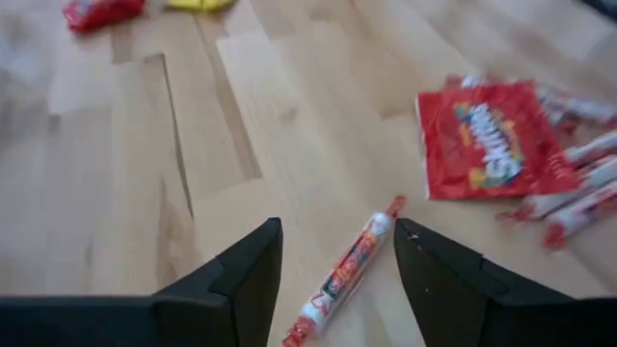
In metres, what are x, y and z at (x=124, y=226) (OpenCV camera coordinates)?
(-0.104, 0.028, 0.172)

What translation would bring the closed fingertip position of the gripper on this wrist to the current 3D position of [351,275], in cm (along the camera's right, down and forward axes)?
(0.9, 2.7, 3.6)

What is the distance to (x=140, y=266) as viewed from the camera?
15.9cm

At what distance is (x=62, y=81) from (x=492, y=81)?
32.3 cm

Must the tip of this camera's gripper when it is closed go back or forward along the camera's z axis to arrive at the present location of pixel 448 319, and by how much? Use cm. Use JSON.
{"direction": "back", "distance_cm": 3.8}

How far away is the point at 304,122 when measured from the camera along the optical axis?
0.210 meters

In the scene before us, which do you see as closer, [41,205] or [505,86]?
[41,205]

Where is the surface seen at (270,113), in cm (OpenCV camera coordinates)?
(-2.8, -4.4, 21.7)

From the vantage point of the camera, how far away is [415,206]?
172 millimetres

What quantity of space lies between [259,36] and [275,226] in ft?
0.735

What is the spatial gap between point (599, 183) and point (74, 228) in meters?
0.284

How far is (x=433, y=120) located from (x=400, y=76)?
0.169 ft

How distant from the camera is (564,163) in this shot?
6.48 inches

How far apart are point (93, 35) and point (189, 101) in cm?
14.5

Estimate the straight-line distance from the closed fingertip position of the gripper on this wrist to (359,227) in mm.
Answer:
60

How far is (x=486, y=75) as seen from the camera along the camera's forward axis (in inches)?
9.05

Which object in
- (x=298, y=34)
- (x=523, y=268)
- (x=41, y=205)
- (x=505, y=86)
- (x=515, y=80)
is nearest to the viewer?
(x=523, y=268)

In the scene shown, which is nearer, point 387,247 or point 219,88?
point 387,247

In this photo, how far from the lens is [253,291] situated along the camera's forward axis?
0.071 m

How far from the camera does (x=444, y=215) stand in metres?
0.168

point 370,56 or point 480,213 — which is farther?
point 370,56

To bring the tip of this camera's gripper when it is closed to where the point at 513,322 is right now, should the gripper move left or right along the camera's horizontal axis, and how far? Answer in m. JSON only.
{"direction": "right", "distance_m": 0.024}

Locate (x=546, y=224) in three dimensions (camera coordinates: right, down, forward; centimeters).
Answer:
(12.1, 2.5, 15.9)

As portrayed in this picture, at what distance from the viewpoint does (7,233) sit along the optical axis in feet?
0.566

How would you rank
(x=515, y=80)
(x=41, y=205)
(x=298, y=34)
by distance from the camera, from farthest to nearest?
(x=298, y=34), (x=515, y=80), (x=41, y=205)

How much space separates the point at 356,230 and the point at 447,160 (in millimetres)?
70

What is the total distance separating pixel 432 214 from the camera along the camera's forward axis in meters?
0.169
